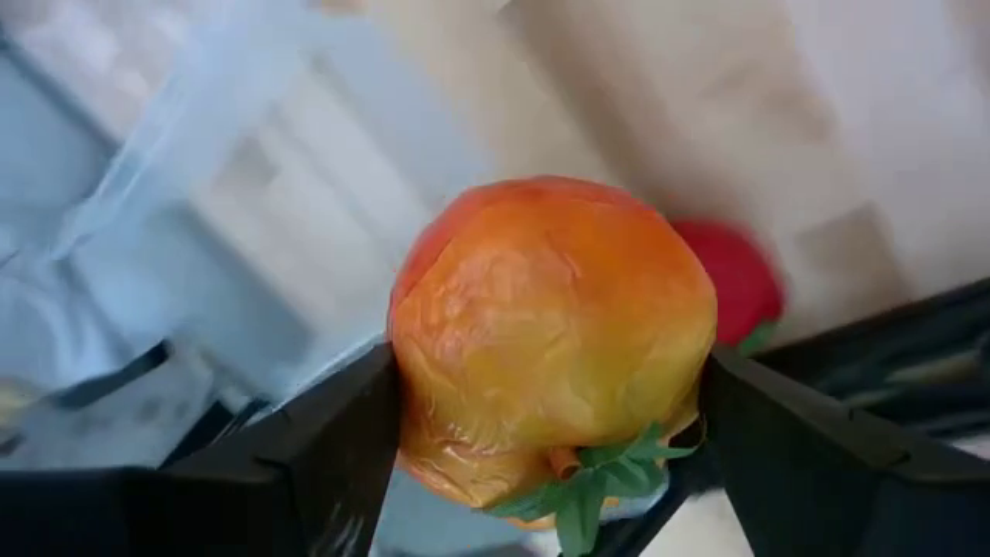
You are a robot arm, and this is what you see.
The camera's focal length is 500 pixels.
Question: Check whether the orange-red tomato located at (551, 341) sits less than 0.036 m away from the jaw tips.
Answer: Yes

